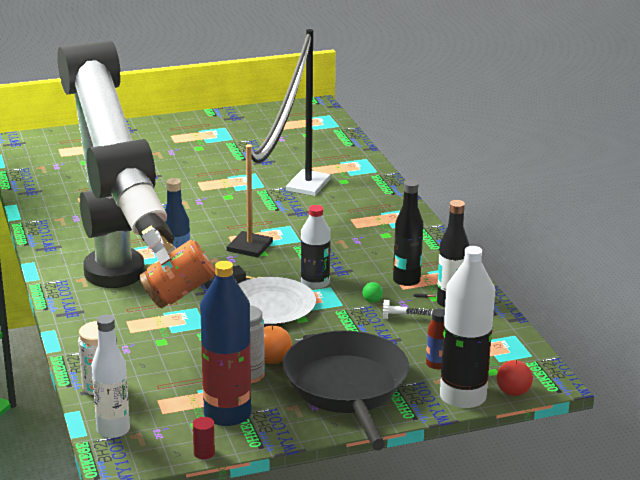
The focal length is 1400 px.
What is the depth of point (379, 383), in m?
2.669
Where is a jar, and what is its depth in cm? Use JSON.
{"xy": [177, 274], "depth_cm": 250.6}
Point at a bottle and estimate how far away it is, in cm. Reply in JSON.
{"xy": [110, 382], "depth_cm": 245.8}
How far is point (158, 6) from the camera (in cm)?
642.8
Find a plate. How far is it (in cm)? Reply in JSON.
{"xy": [279, 298], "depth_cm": 294.4}
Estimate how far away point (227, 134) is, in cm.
369.4
